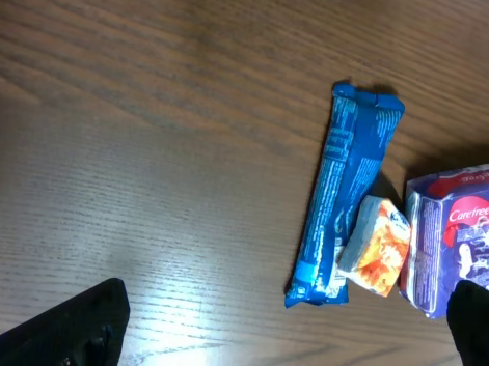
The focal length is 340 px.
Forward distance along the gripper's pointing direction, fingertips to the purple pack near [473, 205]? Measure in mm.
171mm
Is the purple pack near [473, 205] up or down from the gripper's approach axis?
down
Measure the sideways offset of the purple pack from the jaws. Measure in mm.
157mm to the right
